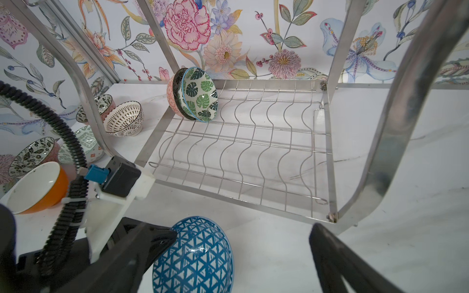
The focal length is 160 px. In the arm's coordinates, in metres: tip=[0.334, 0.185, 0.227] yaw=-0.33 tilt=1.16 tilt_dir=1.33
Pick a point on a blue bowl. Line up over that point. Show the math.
Blue bowl: pixel (194, 266)
Spot straight below the gripper: (254, 262)
Offset right in the image ≈ -0.072 m
Offset up in the image ≈ -0.007 m
Image right, in the arm's axes = (cos(yaw), sin(yaw)) = (cos(-0.33), sin(-0.33)) = (0.946, -0.324)
Image up, in the arm's axes = (-sin(yaw), cos(yaw)) = (0.324, 0.946)
Move = offset right × image right + offset up × image up = -0.072 × (0.946, -0.324) + (-0.007) × (0.324, 0.946) = (-0.070, 0.017) m
Target = tip + move = (0.334, 0.185) + (-0.070, 0.017) = (0.264, 0.202) m
Distance to move = √((-0.070)² + 0.017²) = 0.072 m
Lined up already (within 0.02 m)? 0.072 ≥ 0.02, so no
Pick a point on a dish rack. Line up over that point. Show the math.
Dish rack: pixel (253, 159)
Spot straight below the gripper: (254, 262)
Offset right in the image ≈ 0.016 m
Offset up in the image ≈ 0.172 m
Image right, in the arm's axes = (cos(yaw), sin(yaw)) = (cos(-0.33), sin(-0.33)) = (0.946, -0.324)
Image up, in the arm's axes = (-sin(yaw), cos(yaw)) = (0.324, 0.946)
Move = offset right × image right + offset up × image up = 0.016 × (0.946, -0.324) + 0.172 × (0.324, 0.946) = (0.071, 0.158) m
Target = tip + move = (0.334, 0.185) + (0.071, 0.158) = (0.405, 0.343) m
Distance to move = √(0.071² + 0.158²) = 0.173 m
Lined up already (within 0.02 m)? 0.173 ≥ 0.02, so no
